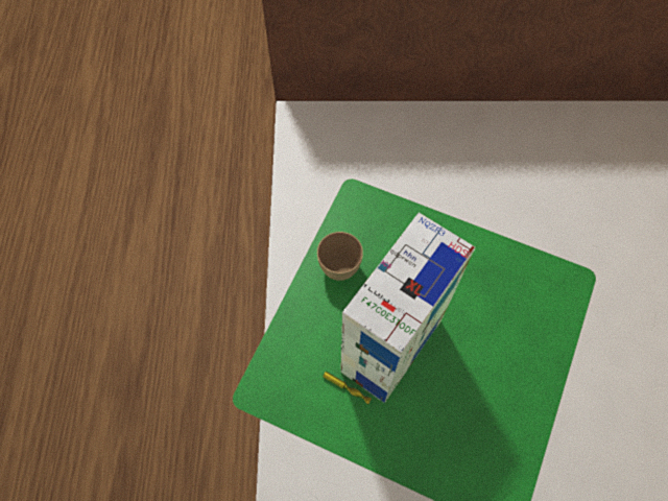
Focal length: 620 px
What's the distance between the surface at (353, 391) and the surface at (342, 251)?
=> 220 millimeters.
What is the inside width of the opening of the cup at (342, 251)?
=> 65 millimeters.
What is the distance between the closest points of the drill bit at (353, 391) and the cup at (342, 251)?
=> 137 millimeters.
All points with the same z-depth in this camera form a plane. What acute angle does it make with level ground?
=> 25°.
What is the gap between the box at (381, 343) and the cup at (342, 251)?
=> 64 millimeters.
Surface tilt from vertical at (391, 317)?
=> 90°.
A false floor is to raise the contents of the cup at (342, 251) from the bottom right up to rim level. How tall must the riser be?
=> 54 millimeters.
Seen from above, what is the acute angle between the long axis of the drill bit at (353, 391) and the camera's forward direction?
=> 59°.
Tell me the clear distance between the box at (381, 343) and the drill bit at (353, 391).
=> 6 millimeters.
